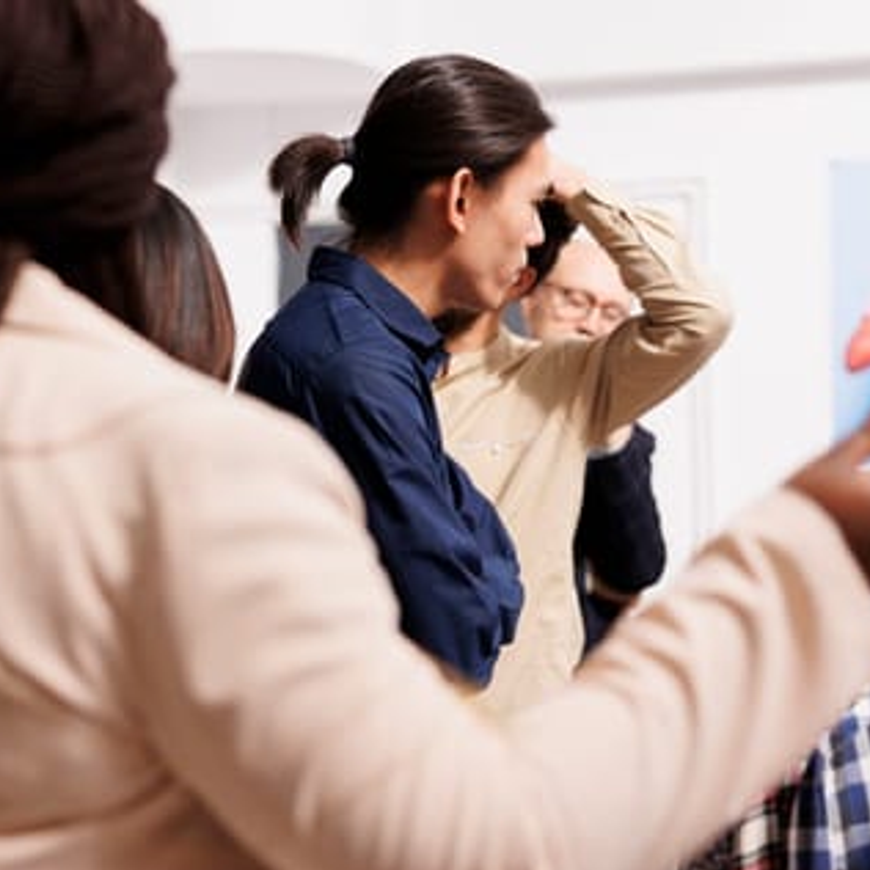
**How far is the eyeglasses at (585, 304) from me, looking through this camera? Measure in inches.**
Maybe 163.9 inches.

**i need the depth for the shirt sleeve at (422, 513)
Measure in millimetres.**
That's 3088 millimetres.

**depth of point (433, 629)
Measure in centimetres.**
I'd say 310.2 centimetres.

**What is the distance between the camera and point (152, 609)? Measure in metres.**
Maybe 1.974 metres.

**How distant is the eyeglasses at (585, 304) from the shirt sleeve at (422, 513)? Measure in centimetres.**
My estimate is 113.0 centimetres.

